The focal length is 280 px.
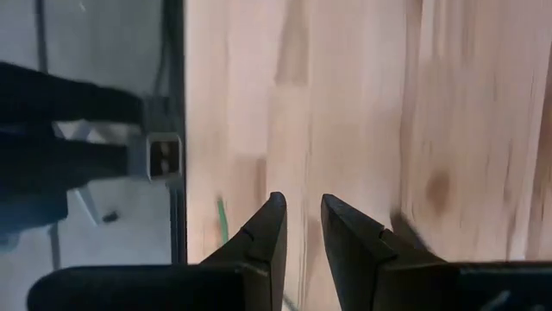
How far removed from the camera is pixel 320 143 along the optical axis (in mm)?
260

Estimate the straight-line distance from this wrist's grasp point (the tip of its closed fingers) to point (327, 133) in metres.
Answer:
0.16

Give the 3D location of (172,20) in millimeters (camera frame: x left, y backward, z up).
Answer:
(117, -297, 146)

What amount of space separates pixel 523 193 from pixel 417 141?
86 millimetres

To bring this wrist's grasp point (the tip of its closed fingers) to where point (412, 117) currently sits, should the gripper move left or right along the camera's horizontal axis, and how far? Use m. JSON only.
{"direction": "right", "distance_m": 0.100}

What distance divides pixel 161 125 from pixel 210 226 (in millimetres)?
119

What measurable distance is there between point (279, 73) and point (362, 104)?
83 mm

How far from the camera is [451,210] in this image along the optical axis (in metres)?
0.23

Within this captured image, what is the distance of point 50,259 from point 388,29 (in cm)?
213.9

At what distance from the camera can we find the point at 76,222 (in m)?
1.53

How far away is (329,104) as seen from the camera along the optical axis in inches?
10.01

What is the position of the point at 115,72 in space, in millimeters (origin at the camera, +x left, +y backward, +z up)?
(813, -1350, 412)

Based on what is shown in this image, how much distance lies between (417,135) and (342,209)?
177 mm

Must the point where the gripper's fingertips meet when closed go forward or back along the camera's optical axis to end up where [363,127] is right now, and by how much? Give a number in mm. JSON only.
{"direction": "forward", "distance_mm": 138}

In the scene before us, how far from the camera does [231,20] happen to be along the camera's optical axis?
0.28 metres

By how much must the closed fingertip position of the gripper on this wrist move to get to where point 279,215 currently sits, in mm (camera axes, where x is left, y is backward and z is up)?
(11, 26, 1)

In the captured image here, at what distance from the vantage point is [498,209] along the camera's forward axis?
0.22 meters

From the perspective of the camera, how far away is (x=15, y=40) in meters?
1.55

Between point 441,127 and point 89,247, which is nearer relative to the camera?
point 441,127

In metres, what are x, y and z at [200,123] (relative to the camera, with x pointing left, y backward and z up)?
(0.086, -0.297, 0.036)

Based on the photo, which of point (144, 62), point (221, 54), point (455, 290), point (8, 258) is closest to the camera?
point (455, 290)

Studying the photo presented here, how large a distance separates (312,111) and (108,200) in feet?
5.02

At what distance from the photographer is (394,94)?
237mm

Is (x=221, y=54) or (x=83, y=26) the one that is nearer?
(x=221, y=54)

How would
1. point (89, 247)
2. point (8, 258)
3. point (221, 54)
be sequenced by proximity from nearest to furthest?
1. point (221, 54)
2. point (89, 247)
3. point (8, 258)

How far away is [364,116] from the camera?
0.25m

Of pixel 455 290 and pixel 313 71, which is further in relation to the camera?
pixel 313 71
